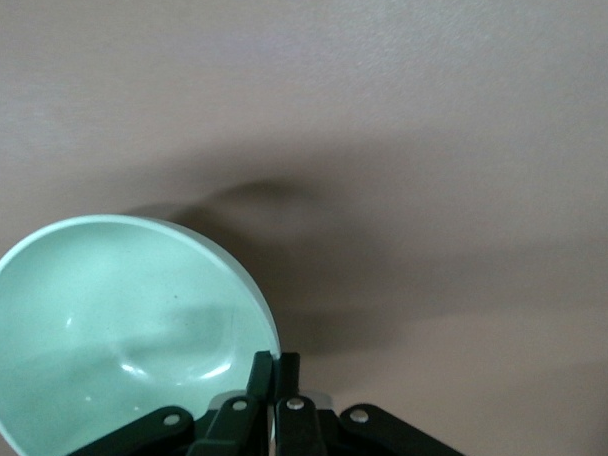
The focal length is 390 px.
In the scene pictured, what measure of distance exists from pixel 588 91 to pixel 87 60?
233 mm

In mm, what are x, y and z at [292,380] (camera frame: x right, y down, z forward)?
(-4, 54, 135)

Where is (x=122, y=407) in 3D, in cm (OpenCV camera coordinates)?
(-9.3, 9.2, 19.5)

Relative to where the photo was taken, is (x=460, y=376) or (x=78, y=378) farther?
(x=460, y=376)

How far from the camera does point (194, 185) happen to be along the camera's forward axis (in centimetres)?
20.0

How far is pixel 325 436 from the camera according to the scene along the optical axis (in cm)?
10.7

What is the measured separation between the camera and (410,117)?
0.597ft

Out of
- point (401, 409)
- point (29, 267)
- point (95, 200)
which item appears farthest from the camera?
point (401, 409)

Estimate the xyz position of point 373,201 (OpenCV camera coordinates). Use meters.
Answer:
(0.035, -0.013, 0.195)

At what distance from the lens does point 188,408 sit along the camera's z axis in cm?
20.2

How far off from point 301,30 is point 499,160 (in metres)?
0.111

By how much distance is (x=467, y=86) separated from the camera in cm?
17.6

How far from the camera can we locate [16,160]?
0.204m

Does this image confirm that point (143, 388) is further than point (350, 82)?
Yes

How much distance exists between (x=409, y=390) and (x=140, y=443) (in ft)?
0.563

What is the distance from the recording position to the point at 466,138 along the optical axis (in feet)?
0.599

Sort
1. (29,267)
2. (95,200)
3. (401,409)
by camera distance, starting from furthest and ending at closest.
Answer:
(401,409) → (95,200) → (29,267)

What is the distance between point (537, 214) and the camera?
0.625 feet

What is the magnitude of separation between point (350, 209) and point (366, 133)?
0.038 metres

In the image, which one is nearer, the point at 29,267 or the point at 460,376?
the point at 29,267

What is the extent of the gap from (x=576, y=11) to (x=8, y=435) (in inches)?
11.63

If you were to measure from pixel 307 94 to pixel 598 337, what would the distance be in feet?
0.662

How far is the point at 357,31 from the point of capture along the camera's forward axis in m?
0.173
